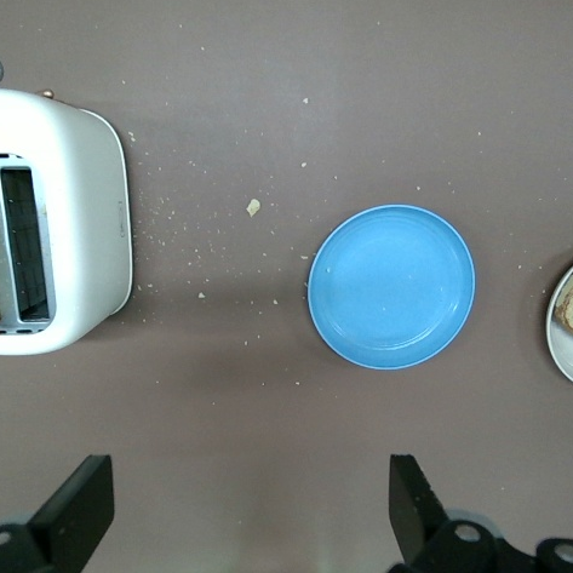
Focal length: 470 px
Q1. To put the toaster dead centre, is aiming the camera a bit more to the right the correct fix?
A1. no

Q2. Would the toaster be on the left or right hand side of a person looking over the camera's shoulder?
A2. left

